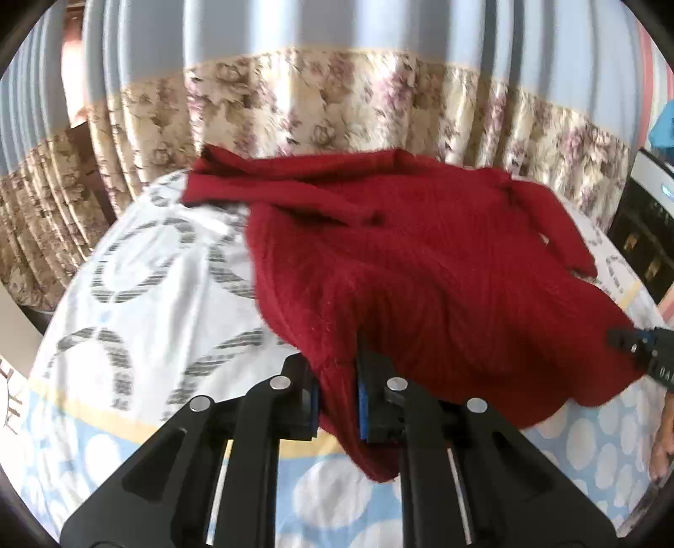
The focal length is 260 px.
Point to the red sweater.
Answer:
(421, 261)

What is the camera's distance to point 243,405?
6.5 cm

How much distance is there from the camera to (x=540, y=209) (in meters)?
0.288

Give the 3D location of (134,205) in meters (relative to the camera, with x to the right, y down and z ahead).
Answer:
(-0.385, -0.122, 0.371)

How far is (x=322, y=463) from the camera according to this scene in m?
0.129

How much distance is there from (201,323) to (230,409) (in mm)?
159

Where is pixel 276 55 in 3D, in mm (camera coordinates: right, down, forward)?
(-135, -479, 421)

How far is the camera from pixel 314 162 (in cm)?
36.2

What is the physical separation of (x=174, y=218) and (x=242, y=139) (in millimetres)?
410

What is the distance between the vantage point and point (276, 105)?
0.512 metres

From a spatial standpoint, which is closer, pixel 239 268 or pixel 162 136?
pixel 239 268

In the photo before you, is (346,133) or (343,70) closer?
(343,70)

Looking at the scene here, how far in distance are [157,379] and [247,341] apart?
0.287 ft

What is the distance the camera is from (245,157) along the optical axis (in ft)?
2.177

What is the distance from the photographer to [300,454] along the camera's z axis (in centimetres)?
13.3

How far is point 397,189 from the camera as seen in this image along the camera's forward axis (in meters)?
0.326

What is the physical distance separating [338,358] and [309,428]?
0.032 meters

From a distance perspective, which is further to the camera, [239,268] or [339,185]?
[339,185]
